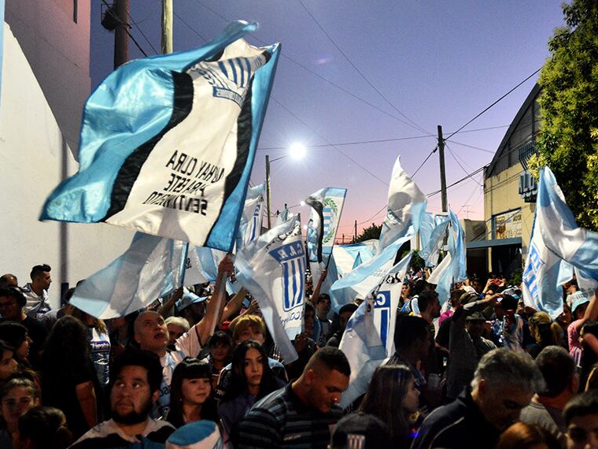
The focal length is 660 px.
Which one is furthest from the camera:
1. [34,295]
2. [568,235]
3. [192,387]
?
[34,295]

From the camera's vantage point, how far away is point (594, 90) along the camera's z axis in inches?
658

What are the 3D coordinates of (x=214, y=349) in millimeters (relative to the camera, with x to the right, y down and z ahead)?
(-743, 1111, 5929)

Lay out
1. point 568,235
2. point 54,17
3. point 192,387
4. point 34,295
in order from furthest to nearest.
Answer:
1. point 54,17
2. point 34,295
3. point 568,235
4. point 192,387

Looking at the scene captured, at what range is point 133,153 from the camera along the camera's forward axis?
4.96 metres

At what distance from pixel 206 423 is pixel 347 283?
4.78 metres

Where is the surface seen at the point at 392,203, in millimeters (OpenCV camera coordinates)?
(1472, -325, 10286)

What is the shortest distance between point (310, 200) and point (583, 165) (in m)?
10.7

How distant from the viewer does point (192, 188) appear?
5064mm

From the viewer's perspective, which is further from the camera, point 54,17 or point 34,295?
point 54,17

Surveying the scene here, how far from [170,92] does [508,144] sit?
32.3 meters

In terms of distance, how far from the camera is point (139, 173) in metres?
4.92

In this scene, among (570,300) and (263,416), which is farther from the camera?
(570,300)

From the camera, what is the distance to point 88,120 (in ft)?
16.4

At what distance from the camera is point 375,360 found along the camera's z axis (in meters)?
5.88

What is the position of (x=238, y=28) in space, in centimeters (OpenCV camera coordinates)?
(-51, -165, 569)

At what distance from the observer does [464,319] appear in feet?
19.8

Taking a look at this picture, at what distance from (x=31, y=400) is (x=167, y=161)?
1914 millimetres

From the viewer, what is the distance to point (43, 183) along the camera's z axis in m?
12.9

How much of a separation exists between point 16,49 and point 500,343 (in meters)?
9.12

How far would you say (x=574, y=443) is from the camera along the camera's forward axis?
263 centimetres

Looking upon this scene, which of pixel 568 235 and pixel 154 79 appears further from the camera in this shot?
pixel 568 235

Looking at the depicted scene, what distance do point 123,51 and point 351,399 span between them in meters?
8.01
